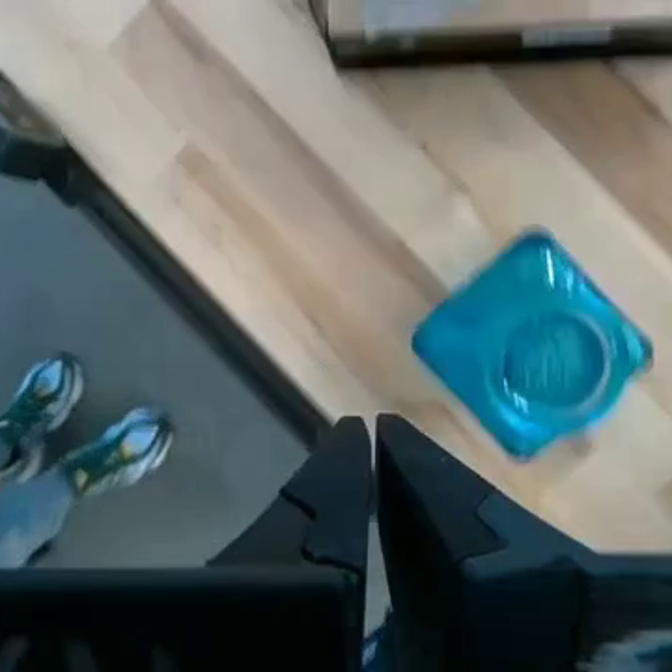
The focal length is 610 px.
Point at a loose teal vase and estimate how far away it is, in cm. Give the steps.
Pixel: (532, 344)
Edge pixels: (469, 280), (600, 421)
Span in the image = sqrt((600 - 469)^2 + (421 - 280)^2) = 192 px
True span: about 6.6 cm
Depth = focal length * true span / span in the image = 610 * 6.6 / 192 = 21.0 cm
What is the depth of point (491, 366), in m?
0.21
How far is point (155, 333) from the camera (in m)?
0.97
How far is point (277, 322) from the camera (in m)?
0.34
